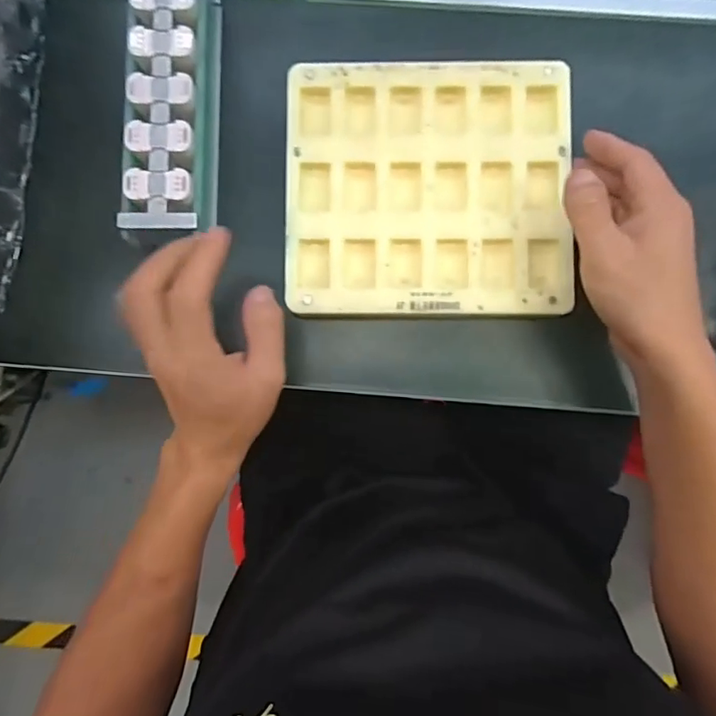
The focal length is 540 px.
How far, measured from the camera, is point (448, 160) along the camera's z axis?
1.237 ft

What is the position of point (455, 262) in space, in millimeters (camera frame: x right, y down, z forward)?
(67, -66, 373)

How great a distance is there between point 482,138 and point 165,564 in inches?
14.03

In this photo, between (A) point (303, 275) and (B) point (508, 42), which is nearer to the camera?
(A) point (303, 275)

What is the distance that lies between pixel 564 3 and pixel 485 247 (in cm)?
20.8

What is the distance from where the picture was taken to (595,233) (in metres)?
0.321

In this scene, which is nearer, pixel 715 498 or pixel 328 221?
pixel 715 498

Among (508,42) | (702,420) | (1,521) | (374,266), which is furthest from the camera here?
(1,521)

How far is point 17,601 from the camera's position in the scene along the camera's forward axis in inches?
43.08

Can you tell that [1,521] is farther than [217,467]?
Yes

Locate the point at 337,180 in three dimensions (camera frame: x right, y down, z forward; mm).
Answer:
(-15, -125, 378)

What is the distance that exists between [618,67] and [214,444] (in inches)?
16.18

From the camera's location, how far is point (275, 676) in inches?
10.79

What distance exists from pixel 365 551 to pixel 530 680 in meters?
0.142

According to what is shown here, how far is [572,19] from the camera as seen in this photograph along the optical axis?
408 millimetres

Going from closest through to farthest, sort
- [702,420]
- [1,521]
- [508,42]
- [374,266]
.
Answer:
[702,420] < [374,266] < [508,42] < [1,521]

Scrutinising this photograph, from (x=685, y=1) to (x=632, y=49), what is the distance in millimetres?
49

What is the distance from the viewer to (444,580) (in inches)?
13.10

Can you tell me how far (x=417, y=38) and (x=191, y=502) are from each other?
0.380 meters

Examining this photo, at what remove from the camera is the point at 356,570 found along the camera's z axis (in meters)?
0.355

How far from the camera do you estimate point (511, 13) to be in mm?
409

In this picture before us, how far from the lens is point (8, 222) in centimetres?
39.5

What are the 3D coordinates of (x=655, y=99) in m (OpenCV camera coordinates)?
(0.230, -0.200, 0.418)
